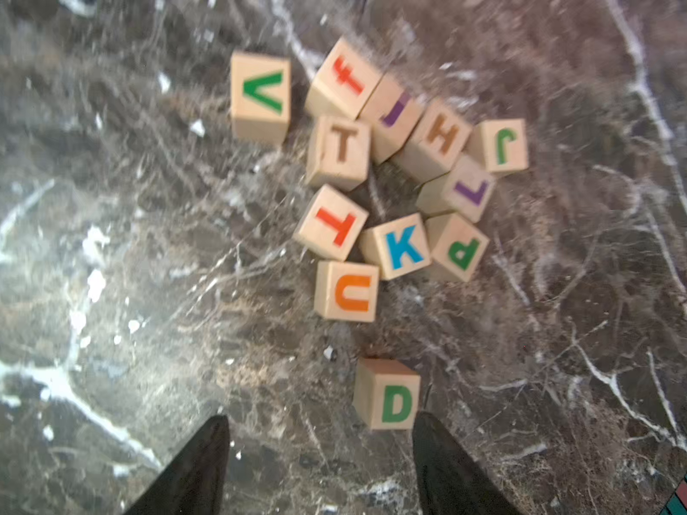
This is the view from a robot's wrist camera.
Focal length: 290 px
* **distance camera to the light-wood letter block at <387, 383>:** 16.5cm
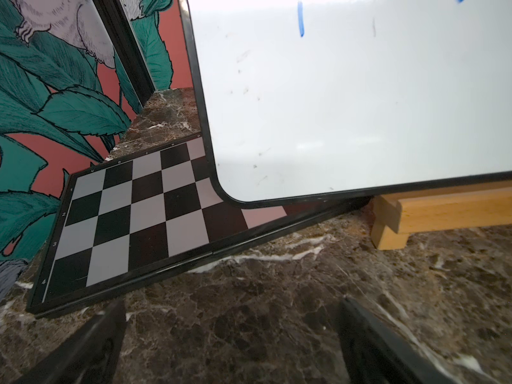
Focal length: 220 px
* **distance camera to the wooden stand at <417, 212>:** 12.1cm
